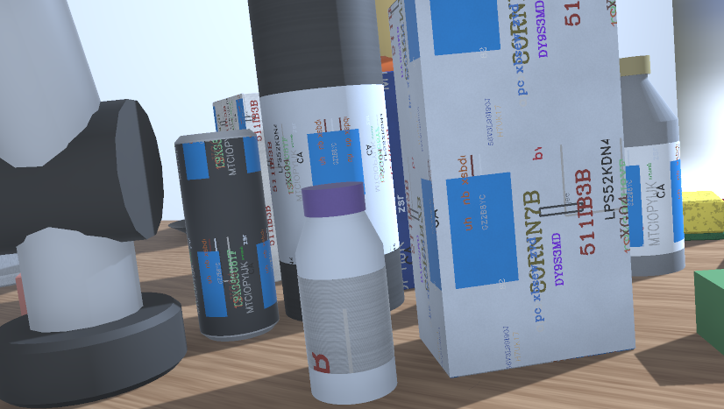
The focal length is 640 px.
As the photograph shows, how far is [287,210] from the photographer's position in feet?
1.420

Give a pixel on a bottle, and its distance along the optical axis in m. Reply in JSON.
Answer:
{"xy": [344, 297], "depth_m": 0.294}

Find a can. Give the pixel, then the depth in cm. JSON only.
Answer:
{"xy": [227, 234], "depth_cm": 40.2}

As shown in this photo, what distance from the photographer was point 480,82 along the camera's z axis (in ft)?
0.998

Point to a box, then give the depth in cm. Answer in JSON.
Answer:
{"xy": [514, 175], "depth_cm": 31.1}

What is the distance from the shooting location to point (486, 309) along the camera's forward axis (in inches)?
12.46

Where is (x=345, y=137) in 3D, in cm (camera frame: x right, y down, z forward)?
(-1.1, -4.3, 41.8)

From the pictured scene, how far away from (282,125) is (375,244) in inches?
5.96

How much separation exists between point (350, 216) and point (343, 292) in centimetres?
3.5

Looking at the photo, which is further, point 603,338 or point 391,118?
point 391,118

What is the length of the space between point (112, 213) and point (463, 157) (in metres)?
0.184

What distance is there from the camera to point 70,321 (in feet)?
1.139

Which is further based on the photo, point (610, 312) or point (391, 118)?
point (391, 118)

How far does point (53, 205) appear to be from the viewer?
33.2 cm

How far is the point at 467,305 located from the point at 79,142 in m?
0.214

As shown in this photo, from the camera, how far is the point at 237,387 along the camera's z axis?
13.19 inches

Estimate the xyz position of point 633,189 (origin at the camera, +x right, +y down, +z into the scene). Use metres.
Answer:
(0.193, -0.011, 0.458)

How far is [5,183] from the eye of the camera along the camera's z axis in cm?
32.8

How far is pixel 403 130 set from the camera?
13.97 inches

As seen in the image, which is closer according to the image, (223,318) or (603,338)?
(603,338)
